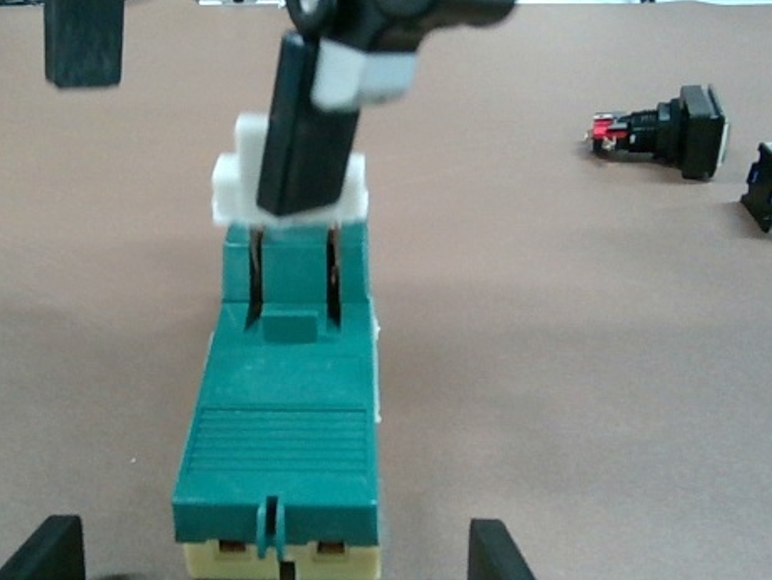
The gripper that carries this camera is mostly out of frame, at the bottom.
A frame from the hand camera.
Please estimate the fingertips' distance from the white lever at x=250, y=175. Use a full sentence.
From the end effector fingertips to the white lever at x=250, y=175 it is 10cm.
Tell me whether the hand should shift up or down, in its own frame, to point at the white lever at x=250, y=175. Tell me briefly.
It's up in the gripper's frame.
